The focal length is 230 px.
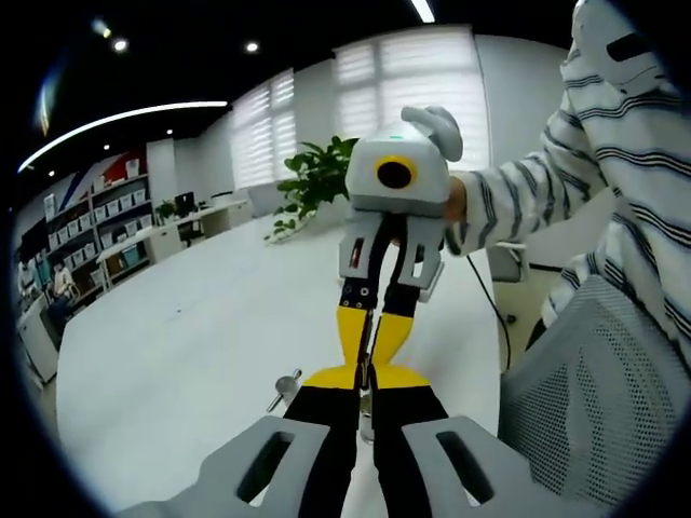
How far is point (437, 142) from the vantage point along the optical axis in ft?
0.458

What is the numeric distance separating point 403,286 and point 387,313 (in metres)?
0.022

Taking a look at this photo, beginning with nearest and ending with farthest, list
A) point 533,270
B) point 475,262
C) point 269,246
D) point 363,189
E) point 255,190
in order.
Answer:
point 363,189 → point 475,262 → point 269,246 → point 255,190 → point 533,270

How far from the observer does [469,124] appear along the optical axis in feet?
5.936

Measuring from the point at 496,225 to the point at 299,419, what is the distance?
258mm

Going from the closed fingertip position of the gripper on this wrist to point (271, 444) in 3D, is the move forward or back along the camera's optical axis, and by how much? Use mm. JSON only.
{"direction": "back", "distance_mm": 69}

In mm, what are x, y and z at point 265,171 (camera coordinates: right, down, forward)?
(-1527, -1488, 3210)

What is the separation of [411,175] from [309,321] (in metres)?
0.288

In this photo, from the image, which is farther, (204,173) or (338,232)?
(204,173)

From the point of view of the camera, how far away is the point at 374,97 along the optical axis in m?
2.091

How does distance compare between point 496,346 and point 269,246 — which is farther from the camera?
point 269,246

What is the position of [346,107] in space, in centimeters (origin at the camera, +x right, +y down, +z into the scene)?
(-17.8, -187.9, 227.2)

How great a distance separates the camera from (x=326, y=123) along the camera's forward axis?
2.465 m

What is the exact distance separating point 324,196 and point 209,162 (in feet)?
15.739

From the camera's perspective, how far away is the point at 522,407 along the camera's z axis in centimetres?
16.7

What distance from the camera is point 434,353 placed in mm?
270

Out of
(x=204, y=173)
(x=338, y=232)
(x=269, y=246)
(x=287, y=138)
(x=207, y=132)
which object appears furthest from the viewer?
(x=204, y=173)

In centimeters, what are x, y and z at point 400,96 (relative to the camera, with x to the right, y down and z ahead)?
(42.4, -182.2, 197.5)

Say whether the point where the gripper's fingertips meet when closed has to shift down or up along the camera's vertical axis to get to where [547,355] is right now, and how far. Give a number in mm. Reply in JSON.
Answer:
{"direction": "down", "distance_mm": 35}

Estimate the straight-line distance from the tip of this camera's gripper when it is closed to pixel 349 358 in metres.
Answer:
0.025

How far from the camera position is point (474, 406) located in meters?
0.187

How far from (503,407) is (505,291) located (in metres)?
1.859

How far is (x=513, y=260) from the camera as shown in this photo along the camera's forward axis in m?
1.147

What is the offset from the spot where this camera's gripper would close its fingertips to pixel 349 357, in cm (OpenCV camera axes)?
(-1.1, 0.1, 2.3)

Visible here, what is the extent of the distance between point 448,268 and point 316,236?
1.542 ft

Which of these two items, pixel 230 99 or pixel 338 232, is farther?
pixel 230 99

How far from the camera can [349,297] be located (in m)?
0.156
